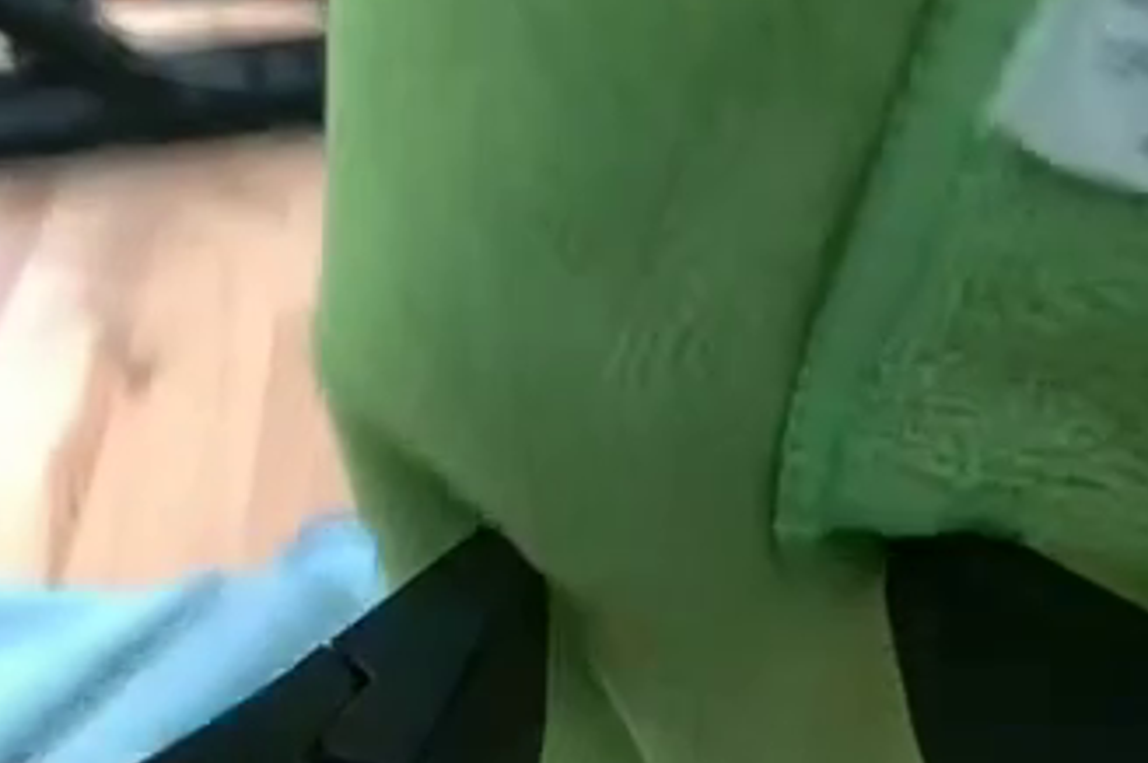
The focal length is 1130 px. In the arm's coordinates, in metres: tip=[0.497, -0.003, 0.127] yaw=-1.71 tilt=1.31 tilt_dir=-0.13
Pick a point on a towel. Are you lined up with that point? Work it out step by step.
Towel: at (708, 663)
Where the gripper would land if it went straight down: (715, 544)
Gap right in the image ≈ -0.002 m
Gap up in the image ≈ -0.014 m
Image right, in the arm's axes = (cos(yaw), sin(yaw)) = (cos(-1.71), sin(-1.71)) = (-0.139, -0.990)
Image up, in the arm's axes = (-sin(yaw), cos(yaw)) = (0.990, -0.139)
Move = gap right × image right + gap up × image up = -0.002 × (-0.139, -0.990) + (-0.014) × (0.990, -0.139) = (-0.014, 0.004) m
Target = tip + move = (0.497, -0.003) + (-0.014, 0.004) = (0.483, 0.001) m
Length of the move = √((-0.014)² + 0.004²) = 0.015 m
Lined up (within 0.02 m)? 0.015 < 0.02, so yes
